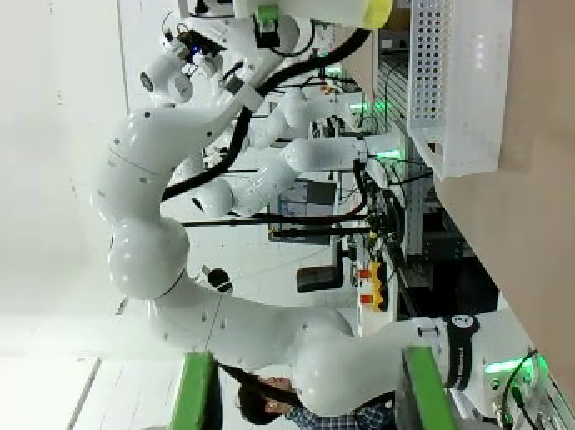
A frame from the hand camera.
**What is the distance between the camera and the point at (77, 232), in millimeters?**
4501 millimeters

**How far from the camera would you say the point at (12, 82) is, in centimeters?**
396.7 centimeters

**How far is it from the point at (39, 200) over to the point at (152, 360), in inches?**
66.9 inches

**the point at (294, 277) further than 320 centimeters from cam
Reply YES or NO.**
YES

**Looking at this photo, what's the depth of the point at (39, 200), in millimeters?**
4351 millimeters

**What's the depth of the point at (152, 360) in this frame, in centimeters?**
349.3 centimeters

